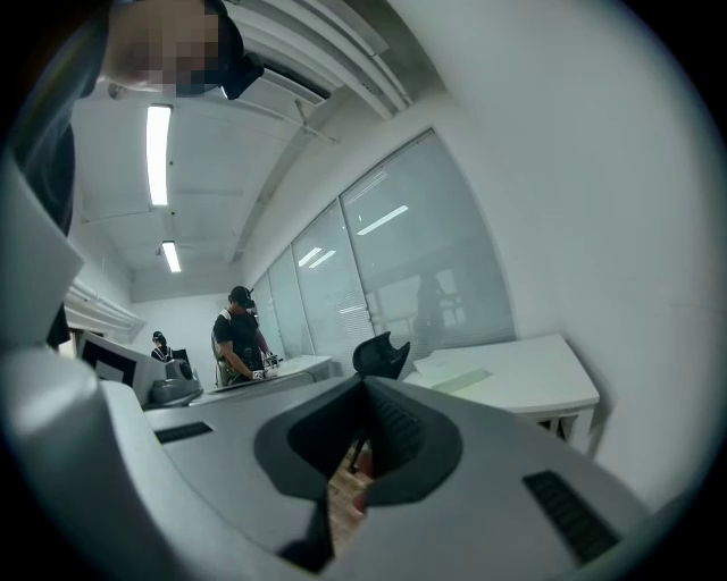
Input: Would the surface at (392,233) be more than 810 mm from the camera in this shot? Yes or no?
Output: Yes.
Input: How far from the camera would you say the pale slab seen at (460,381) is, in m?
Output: 0.594 m.
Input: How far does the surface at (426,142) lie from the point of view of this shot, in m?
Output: 1.036 m.
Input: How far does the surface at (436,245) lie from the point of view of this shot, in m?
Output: 1.105 m.
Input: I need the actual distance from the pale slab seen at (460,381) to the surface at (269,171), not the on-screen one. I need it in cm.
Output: 306.1 cm.
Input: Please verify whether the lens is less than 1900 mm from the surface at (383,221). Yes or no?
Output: Yes.
